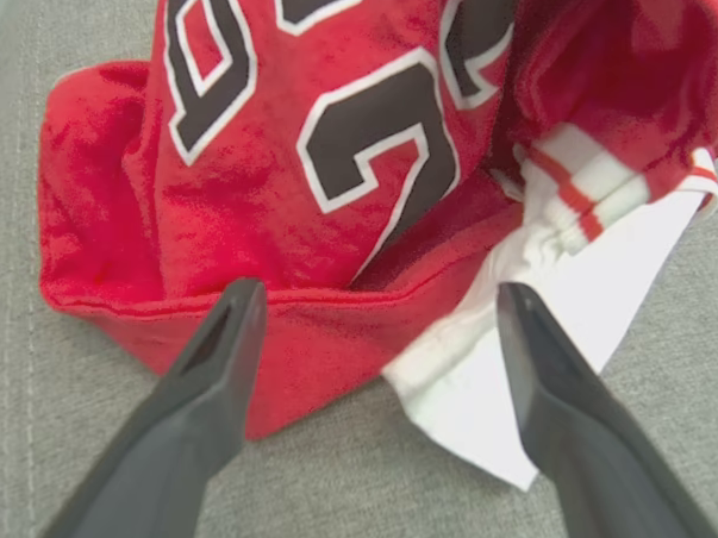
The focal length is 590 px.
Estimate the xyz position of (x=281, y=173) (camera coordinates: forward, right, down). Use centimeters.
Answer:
(13.6, -1.8, -2.2)

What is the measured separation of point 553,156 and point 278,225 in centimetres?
6.4

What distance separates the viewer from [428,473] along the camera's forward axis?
0.15 meters

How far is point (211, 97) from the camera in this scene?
0.445 feet

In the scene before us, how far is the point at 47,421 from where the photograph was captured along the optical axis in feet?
0.47

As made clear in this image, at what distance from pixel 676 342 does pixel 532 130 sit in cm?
10.4

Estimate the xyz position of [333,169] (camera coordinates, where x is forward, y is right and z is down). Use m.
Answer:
(0.131, -0.006, -0.022)

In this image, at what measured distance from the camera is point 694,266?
0.690 ft

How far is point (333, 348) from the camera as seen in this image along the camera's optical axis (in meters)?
0.15

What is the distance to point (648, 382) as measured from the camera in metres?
0.18

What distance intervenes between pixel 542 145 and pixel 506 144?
11 millimetres

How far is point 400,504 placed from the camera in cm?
14.2

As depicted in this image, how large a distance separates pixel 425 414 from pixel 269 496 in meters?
0.04

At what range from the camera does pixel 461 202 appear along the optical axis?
0.479 feet

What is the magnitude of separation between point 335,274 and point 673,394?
115 millimetres

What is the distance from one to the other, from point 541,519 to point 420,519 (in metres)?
0.03

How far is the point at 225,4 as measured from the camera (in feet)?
0.44

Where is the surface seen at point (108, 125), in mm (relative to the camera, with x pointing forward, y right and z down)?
(147, -62, -36)
